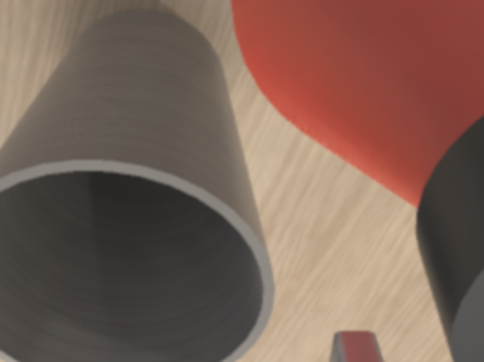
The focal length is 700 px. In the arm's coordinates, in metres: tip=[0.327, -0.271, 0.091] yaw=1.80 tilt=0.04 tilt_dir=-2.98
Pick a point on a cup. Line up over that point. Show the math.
Cup: pixel (117, 239)
Going straight down, the gripper lands at: (175, 180)
Gap right in the image ≈ -0.025 m
Gap up in the image ≈ -0.072 m
Image right, in the arm's axes = (cos(yaw), sin(yaw)) = (cos(1.80), sin(1.80)) = (-0.227, 0.974)
Image up, in the arm's axes = (-sin(yaw), cos(yaw)) = (-0.974, -0.227)
Move = gap right × image right + gap up × image up = -0.025 × (-0.227, 0.974) + (-0.072) × (-0.974, -0.227) = (0.076, -0.008) m
New position = tip + move = (0.327, -0.271) + (0.076, -0.008) = (0.403, -0.279) m
Distance to move = √(0.076² + (-0.008)²) = 0.076 m
Lined up already (within 0.02 m)? 0.076 ≥ 0.02, so no
